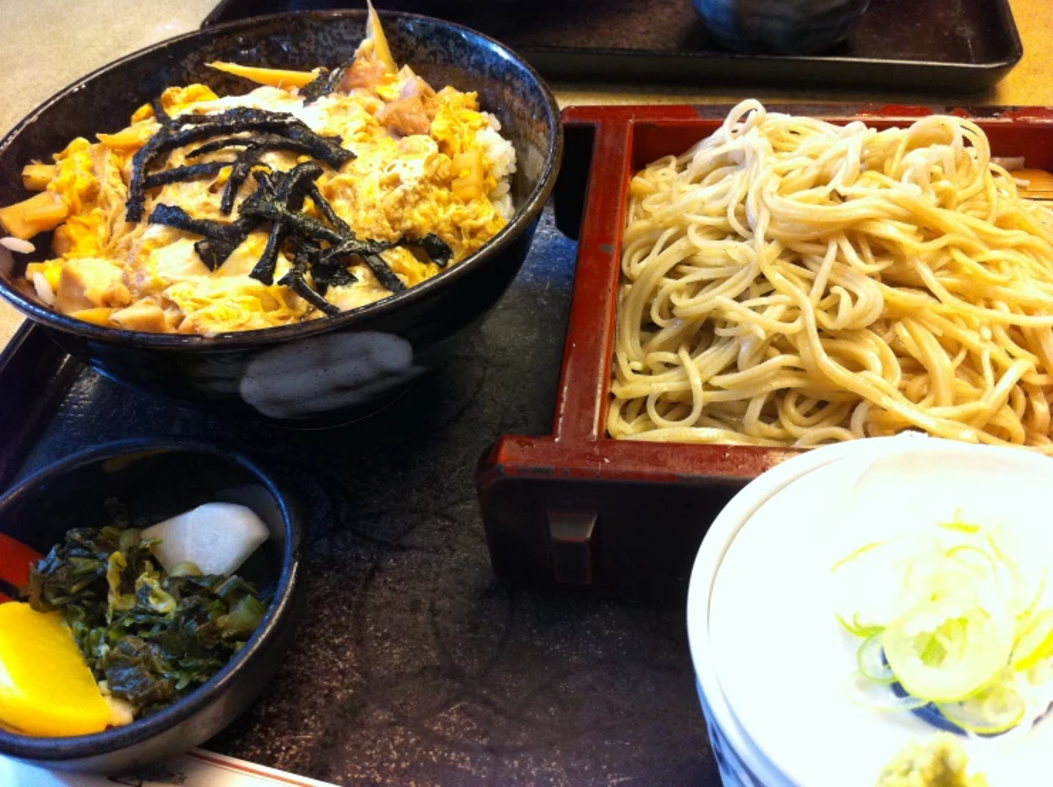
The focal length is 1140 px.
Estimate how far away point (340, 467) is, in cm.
37.3
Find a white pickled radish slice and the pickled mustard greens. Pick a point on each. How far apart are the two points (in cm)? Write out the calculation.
White pickled radish slice: pixel (209, 537), depth: about 33.0 cm
Pickled mustard greens: pixel (143, 612), depth: about 31.3 cm
Difference in the image plane: about 2.3 cm
Depth difference = 33.0 - 31.3 = 1.7 cm
Straight-line distance = sqrt(difference in the image plane^2 + depth difference^2) = sqrt(2.3^2 + 1.7^2) = 2.9 cm
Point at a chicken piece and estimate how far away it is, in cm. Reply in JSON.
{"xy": [90, 285], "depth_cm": 33.4}
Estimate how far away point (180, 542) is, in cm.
33.2
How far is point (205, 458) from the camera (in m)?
0.339
